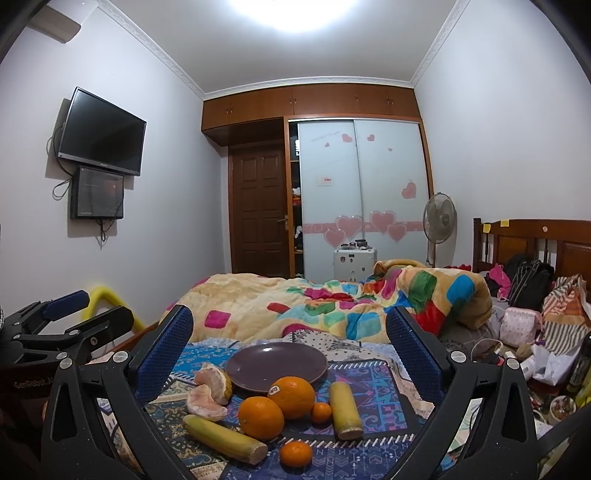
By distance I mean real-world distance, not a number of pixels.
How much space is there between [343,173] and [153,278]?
78.35 inches

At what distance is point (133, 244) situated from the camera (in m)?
1.370

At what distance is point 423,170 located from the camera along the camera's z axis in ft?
6.639

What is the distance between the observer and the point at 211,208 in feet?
8.788

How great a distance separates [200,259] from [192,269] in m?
0.203

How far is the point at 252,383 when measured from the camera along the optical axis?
13.66 inches

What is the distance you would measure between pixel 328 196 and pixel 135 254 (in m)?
1.808

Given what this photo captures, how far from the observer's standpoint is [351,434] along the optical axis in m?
0.199

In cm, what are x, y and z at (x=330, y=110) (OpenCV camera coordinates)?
(44.2, -142.6, 210.6)

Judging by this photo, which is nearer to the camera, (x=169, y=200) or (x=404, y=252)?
(x=169, y=200)

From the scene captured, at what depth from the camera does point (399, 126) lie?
2.025 metres

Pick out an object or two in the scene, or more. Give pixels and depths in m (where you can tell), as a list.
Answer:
- empty purple plate (276, 366): 0.410 m
- wooden headboard (536, 240)

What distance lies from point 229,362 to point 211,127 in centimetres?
259.9

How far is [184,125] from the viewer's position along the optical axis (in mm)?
1968

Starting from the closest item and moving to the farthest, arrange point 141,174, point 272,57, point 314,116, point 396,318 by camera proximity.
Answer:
point 396,318, point 141,174, point 272,57, point 314,116

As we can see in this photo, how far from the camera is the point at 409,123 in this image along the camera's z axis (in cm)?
200.2

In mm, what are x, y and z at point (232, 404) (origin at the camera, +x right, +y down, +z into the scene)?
(-90, 253, 291)

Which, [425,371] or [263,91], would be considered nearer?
[425,371]
